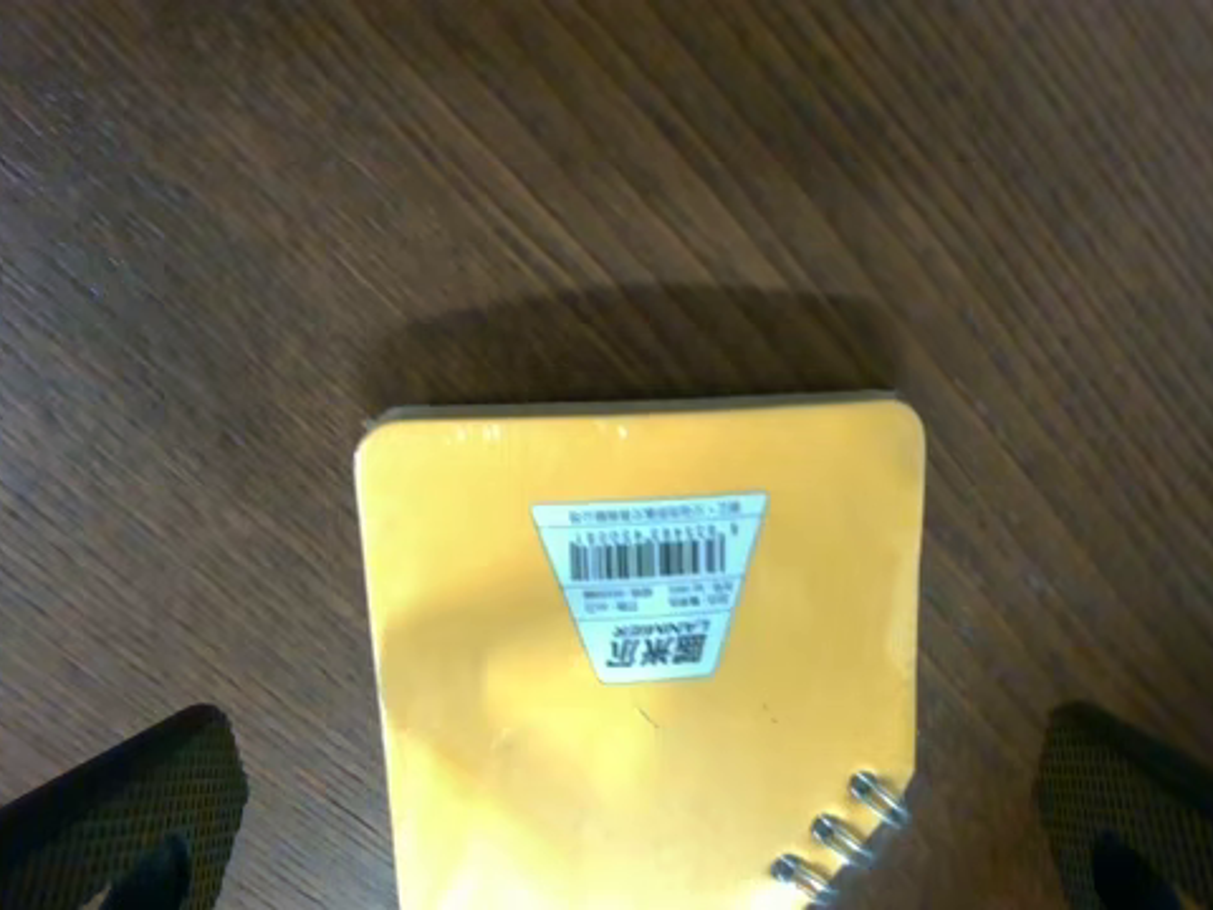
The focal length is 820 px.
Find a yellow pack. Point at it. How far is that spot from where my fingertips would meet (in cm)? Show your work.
Where the fingertips would meet: pixel (641, 747), depth ≈ 9.5 cm
Yellow pack: pixel (640, 564), depth ≈ 11.5 cm
Ahead = object depth − fingertip depth = 11.5 − 9.5 = 2.0 cm
Right of the fingertips ≈ 0.0 cm
Down from the fingertips ≈ -1.9 cm
Straight-line distance = √(ahead² + right² + down²) = √(2.0² + 0.0² + (-1.9)²) = 2.8 cm
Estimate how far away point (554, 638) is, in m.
0.116
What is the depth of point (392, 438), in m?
0.110
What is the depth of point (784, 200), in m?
0.124
